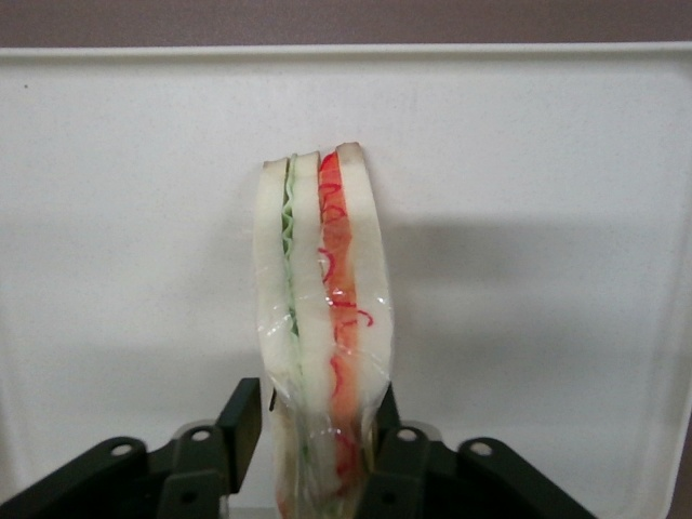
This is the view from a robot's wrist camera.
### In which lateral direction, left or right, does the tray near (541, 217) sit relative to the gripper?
right

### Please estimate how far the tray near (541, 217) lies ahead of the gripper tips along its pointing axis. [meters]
0.049 meters

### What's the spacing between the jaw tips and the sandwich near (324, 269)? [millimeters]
55 millimeters

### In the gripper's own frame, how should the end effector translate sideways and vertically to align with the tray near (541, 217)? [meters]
0.105 meters to the right / 0.068 meters up

